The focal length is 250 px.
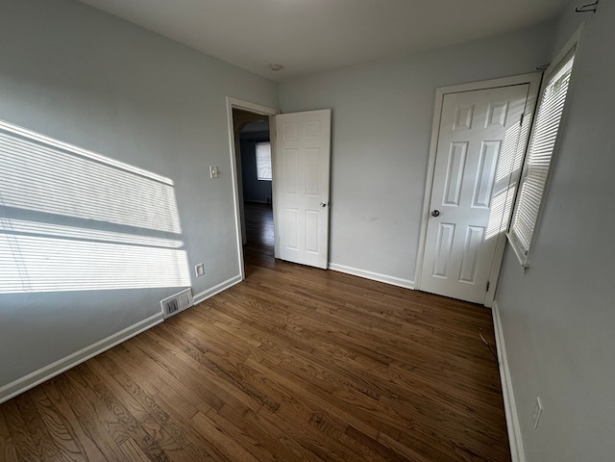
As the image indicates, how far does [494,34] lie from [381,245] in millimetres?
2094

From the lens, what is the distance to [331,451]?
4.05 feet

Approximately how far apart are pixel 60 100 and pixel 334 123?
2.34 m

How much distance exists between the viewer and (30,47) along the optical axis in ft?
4.54

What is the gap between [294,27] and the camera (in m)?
1.88

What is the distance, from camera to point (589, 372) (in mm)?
731

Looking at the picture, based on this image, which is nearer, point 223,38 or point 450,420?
point 450,420

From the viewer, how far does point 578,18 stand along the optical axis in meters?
1.36

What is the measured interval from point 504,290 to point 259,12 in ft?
9.27

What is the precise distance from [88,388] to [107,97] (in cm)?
194

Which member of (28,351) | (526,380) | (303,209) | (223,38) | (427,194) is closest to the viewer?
(526,380)

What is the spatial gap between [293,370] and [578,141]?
200 cm

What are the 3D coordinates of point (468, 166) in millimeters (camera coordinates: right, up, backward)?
(1496, 603, -2279)

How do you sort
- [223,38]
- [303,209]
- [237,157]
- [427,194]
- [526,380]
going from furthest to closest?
[237,157]
[303,209]
[427,194]
[223,38]
[526,380]

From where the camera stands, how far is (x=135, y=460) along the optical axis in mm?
1201

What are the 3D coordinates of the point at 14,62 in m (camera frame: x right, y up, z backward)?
(-1.60, 0.92, -1.34)

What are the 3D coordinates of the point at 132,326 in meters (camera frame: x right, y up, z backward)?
(-1.46, -0.79, -2.04)

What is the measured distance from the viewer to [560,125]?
4.37ft

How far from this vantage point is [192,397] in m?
1.52

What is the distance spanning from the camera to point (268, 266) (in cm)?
350

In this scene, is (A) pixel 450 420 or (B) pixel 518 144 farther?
(B) pixel 518 144

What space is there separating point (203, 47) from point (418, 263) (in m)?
2.97

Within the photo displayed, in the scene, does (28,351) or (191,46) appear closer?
(28,351)
